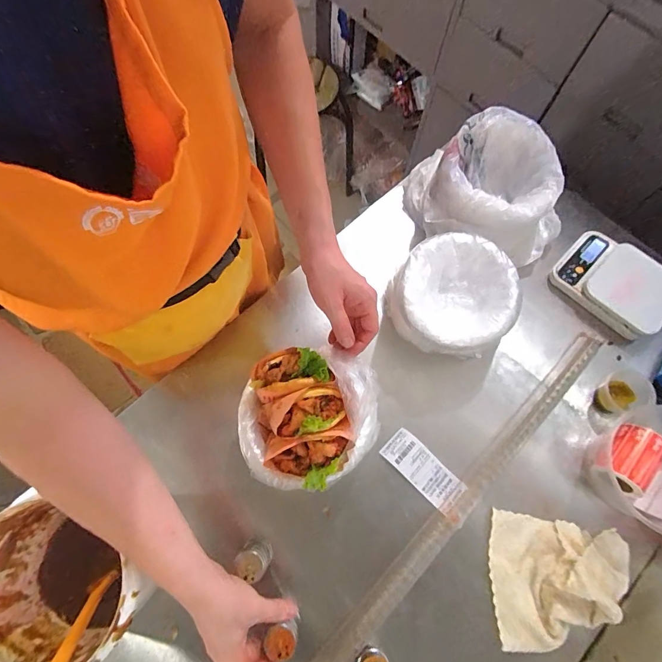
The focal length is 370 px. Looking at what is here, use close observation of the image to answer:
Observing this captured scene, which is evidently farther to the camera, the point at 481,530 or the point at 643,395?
the point at 643,395

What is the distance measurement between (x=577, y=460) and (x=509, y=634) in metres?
0.270

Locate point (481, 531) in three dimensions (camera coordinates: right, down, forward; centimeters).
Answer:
(21.6, 29.1, 52.2)

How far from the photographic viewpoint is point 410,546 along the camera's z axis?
0.507m

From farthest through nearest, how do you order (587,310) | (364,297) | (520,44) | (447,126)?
(447,126) → (520,44) → (587,310) → (364,297)

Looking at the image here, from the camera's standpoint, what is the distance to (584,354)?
2.028ft

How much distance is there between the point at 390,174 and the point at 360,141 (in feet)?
0.599

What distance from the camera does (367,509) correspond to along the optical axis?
1.795ft

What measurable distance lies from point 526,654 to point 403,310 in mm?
487

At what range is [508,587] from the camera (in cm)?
49.0

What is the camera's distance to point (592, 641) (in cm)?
46.1

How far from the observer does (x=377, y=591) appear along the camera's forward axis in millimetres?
492

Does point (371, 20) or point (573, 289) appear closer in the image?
point (573, 289)

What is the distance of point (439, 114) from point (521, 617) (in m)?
1.172

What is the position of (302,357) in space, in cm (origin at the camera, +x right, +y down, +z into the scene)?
(-3.7, 3.7, 47.1)

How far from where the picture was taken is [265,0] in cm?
37.3

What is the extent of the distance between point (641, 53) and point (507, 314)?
611 millimetres

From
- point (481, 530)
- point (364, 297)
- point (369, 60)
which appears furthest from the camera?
point (369, 60)

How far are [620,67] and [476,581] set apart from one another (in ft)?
3.182

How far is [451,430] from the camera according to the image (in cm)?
58.9

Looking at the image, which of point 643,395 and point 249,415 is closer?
point 249,415

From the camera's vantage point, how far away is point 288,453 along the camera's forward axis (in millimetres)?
455

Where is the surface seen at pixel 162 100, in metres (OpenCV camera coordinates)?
(-0.091, -0.123, 0.205)
